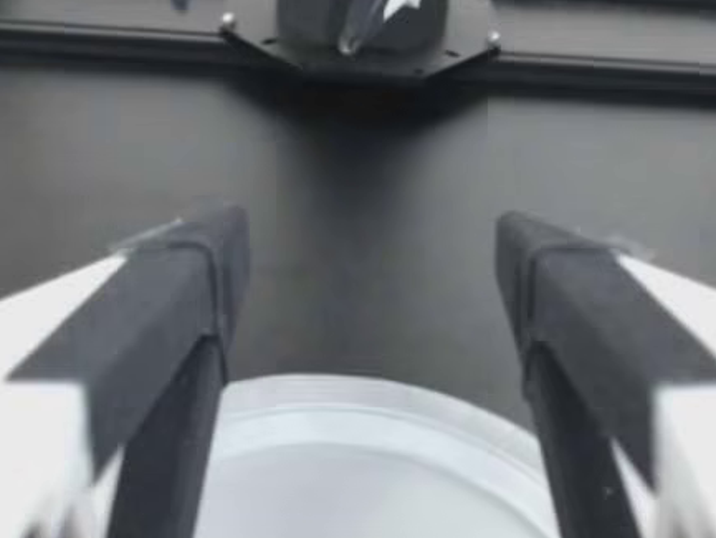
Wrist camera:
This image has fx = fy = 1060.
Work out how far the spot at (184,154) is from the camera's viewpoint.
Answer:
25.5 in
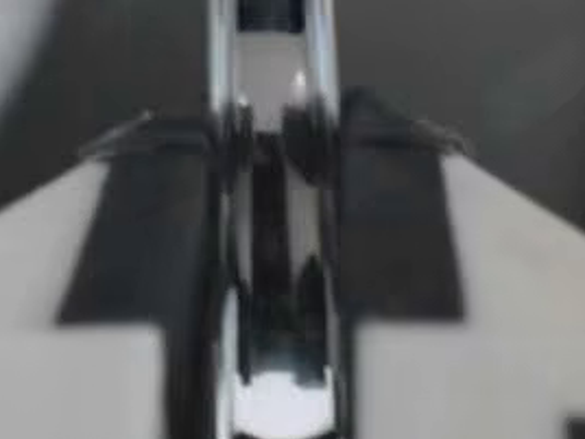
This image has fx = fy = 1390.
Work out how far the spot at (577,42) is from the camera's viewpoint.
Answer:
16.3 in
